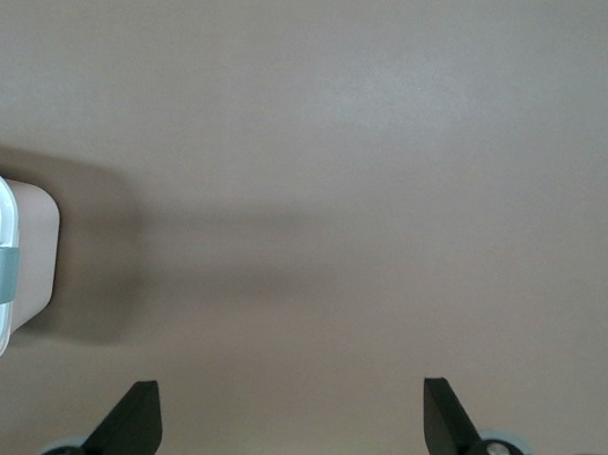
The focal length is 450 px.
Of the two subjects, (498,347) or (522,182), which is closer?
(522,182)

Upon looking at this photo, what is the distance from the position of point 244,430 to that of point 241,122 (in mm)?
471

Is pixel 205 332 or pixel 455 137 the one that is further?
pixel 205 332

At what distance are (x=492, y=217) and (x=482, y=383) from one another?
0.258 m

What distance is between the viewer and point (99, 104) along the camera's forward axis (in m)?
0.623

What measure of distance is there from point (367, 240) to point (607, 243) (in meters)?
0.343

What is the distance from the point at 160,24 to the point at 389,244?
43.2 cm

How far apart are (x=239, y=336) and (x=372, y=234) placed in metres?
0.251

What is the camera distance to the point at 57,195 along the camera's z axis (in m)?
0.650

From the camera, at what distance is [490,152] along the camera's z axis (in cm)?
60.5

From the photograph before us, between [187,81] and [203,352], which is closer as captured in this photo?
[187,81]

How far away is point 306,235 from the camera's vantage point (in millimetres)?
642

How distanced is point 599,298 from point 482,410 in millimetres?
242

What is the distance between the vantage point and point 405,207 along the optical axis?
0.626 meters

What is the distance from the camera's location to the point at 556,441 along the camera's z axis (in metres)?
0.680

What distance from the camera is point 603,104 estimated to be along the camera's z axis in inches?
22.99

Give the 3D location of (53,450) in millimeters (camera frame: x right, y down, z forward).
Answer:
(-60, 53, 109)

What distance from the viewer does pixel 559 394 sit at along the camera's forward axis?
0.665m

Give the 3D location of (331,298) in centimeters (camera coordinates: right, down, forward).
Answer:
(4.1, 10.3, 65.7)

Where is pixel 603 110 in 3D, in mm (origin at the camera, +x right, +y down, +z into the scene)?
(407, -159, 585)

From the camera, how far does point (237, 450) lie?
0.713 m
